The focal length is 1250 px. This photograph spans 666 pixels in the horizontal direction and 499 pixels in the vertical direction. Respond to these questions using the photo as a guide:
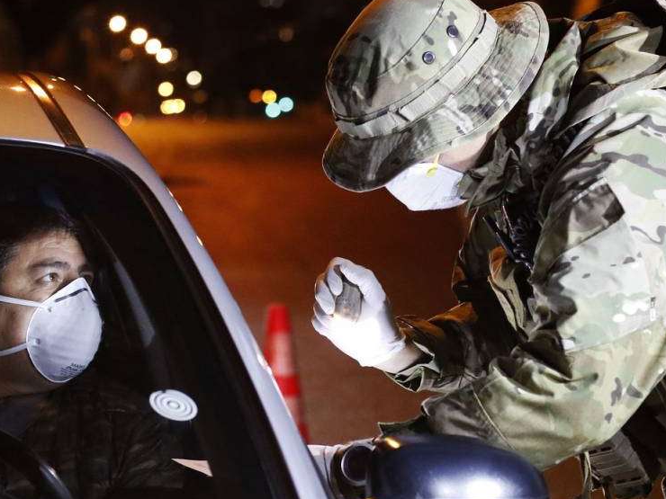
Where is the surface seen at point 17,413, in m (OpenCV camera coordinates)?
(-0.50, 0.26, 1.97)

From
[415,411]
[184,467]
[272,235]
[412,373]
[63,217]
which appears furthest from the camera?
[272,235]

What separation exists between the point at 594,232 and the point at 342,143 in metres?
0.59

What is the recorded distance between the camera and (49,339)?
2.09 meters

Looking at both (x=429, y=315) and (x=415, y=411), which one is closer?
(x=415, y=411)

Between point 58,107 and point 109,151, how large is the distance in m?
0.22

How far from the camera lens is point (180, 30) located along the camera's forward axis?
76302 mm

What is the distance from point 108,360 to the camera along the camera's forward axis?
2.05m

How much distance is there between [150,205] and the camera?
200 centimetres

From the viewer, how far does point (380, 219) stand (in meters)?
13.8

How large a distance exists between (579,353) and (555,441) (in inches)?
6.1

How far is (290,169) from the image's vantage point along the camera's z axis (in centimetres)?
2254

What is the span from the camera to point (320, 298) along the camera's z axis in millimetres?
2649

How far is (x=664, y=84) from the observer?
2047 mm

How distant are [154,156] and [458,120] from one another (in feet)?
78.3

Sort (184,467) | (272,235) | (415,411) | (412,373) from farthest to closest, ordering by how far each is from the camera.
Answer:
(272,235) > (415,411) > (412,373) > (184,467)

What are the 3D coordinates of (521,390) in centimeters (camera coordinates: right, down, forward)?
(28, 21, 186)

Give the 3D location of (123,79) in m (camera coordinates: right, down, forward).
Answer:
(-6.57, -5.34, 39.29)

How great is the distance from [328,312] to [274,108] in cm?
6098

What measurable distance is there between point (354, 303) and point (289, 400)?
172cm

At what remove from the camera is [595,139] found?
1.98 metres

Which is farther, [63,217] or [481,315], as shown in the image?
[481,315]
